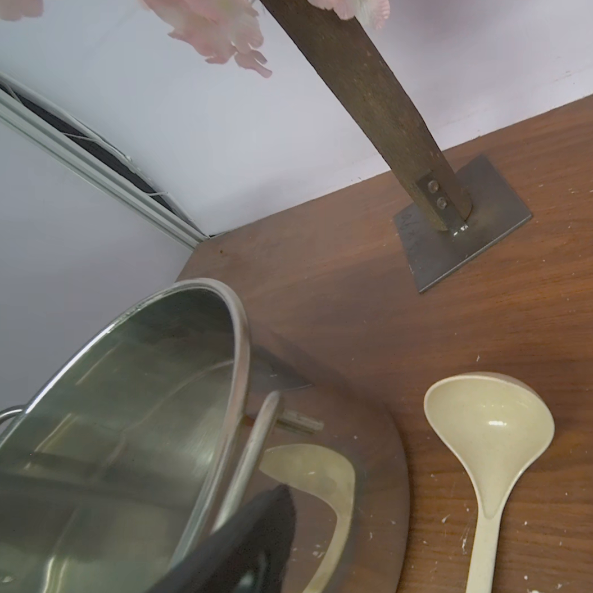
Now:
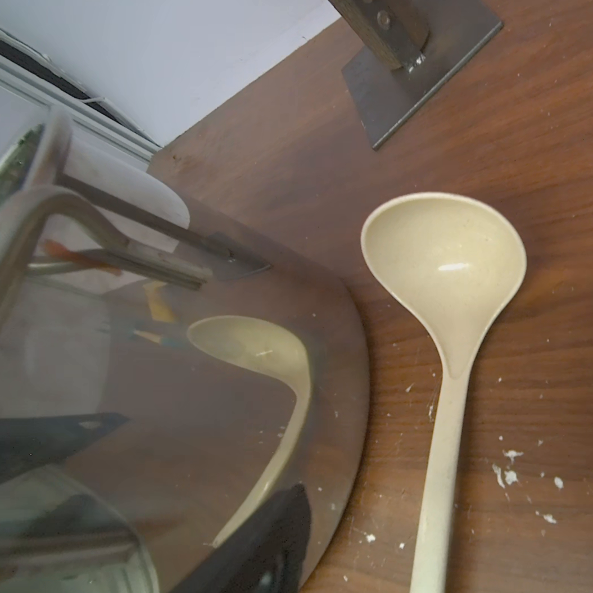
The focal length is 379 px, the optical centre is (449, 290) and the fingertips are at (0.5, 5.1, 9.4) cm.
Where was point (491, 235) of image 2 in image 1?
[525, 403]
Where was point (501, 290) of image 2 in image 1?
[530, 446]
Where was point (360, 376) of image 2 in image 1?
[400, 502]
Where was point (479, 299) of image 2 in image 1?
[512, 450]
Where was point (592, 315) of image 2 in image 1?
out of view
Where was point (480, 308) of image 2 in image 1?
[513, 458]
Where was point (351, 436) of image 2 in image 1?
[390, 560]
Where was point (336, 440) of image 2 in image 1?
[372, 562]
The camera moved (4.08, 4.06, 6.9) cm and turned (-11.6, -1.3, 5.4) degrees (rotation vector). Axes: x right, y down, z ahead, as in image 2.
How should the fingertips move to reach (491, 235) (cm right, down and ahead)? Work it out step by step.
In image 1: (525, 403)
Lens distortion: small, but non-square pixels can throw off triangulation
Depth by eye ≈ 20.5 cm
Right of the camera ≈ 2.3 cm
Down from the camera ≈ -2.8 cm
From the fingertips = (right, down, depth) - fingertips = (2.3, -2.8, 20.5) - (0.5, 5.1, 9.4) = (1.8, -7.9, 11.1) cm
Would the fingertips close on that exact spot? no
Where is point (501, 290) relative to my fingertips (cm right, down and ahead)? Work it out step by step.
In image 1: (530, 446)
Lens distortion: small, but non-square pixels can throw off triangulation
Depth by eye ≈ 21.5 cm
Right of the camera = (x - centre x) · depth / focal length = (501 - 449) · 21.5 / 379 = 2.9 cm
Down from the camera = (y - centre y) · depth / focal length = (290 - 290) · 21.5 / 379 = 0.0 cm
From the fingertips = (right, down, depth) - fingertips = (2.9, 0.0, 21.5) - (0.5, 5.1, 9.4) = (2.4, -5.1, 12.1) cm
Would the fingertips close on that exact spot? no
